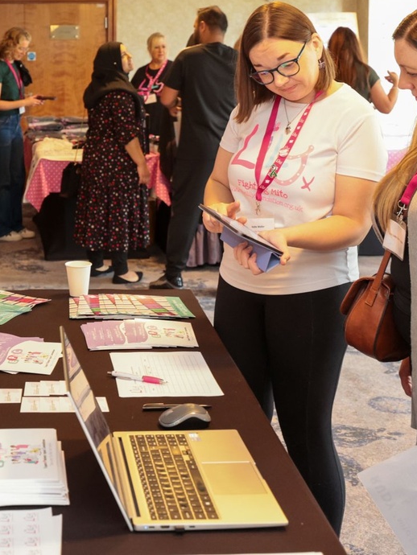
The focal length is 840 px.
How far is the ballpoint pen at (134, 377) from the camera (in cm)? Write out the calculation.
Edges: (109, 374), (165, 381)
Physical span across the line of sight ≈ 11.3 cm
Span in pixels = √((165 - 109)² + (381 - 374)²) = 56 px
Depth = focal length × physical span / span in pixels = 840 × 11.3 / 56 = 169.5 cm
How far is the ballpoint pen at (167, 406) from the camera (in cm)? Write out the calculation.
Edges: (142, 407), (212, 407)
Physical span across the line of sight ≈ 12.8 cm
Span in pixels = 212 - 142 = 70 px
Depth = focal length × physical span / span in pixels = 840 × 12.8 / 70 = 153.6 cm
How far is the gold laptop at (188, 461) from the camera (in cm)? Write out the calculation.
Edges: (60, 326), (287, 524)
Physical span across the line of sight ≈ 43.8 cm
Span in pixels = √((287 - 60)² + (524 - 326)²) = 301 px
Depth = focal length × physical span / span in pixels = 840 × 43.8 / 301 = 122.2 cm
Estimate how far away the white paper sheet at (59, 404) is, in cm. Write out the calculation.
Edges: (20, 404), (108, 404)
Physical span across the line of sight ≈ 16.3 cm
Span in pixels = 108 - 20 = 88 px
Depth = focal length × physical span / span in pixels = 840 × 16.3 / 88 = 155.6 cm
